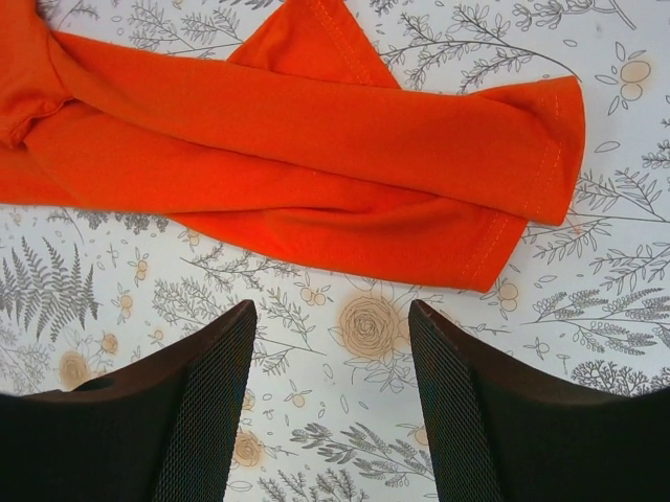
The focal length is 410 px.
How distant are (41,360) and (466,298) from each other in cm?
39.7

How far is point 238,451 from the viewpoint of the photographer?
1.028ft

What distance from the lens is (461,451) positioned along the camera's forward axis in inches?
3.44

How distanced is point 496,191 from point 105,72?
11.97 inches

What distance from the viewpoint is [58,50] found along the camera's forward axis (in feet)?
1.07

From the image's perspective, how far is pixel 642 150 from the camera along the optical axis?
0.686ft

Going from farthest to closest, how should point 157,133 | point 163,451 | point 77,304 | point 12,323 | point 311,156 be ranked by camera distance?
point 12,323, point 77,304, point 157,133, point 311,156, point 163,451

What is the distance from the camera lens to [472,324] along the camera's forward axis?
245 millimetres

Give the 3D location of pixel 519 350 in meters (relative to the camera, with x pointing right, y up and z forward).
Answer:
(0.107, -0.055, 0.236)

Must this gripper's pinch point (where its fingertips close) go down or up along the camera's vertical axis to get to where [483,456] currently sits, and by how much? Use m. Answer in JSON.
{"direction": "down", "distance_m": 0.017}

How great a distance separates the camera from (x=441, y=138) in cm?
22.8

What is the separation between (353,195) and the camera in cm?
24.9

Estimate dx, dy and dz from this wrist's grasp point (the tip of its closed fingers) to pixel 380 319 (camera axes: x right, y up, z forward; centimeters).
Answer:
(3.1, -2.2, 11.7)

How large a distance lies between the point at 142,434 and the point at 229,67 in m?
0.27

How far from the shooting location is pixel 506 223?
0.23 metres

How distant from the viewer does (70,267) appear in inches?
14.52

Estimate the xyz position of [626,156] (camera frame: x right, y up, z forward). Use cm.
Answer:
(15.2, 5.2, 21.2)

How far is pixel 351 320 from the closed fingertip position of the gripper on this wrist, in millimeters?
127

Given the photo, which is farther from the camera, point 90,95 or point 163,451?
point 90,95

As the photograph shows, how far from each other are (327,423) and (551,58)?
26.3 cm

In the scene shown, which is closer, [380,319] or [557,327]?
[557,327]

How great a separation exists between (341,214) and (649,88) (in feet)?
0.57

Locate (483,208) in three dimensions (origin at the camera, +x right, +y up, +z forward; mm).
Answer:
(83, 26, 230)

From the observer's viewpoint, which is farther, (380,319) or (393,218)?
(380,319)

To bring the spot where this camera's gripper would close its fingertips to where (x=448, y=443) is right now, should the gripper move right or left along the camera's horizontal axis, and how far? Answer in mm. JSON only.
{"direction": "right", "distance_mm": 28}

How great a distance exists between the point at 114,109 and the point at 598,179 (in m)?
0.32

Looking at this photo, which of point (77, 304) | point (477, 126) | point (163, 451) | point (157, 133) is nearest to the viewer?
point (163, 451)
